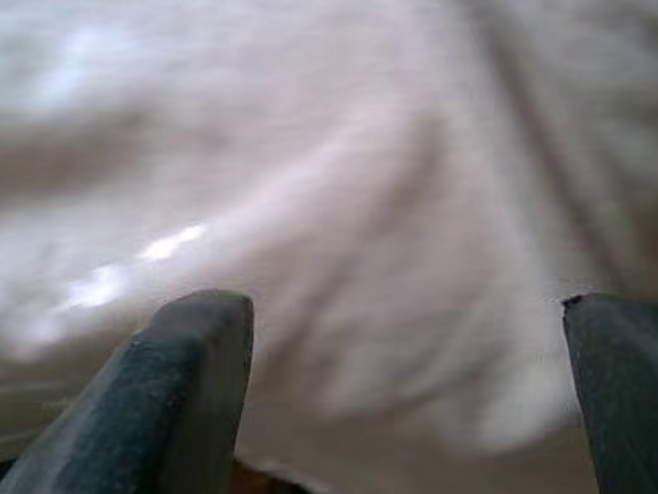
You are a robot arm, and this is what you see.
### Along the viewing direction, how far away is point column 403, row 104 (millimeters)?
133 millimeters.

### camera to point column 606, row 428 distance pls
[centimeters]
8.4 centimeters.

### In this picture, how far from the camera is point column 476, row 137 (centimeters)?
13.0 centimeters.

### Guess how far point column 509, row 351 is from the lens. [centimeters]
12.8 centimeters.

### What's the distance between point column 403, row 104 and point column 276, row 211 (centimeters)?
3.5 centimeters.

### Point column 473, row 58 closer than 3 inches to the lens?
No.

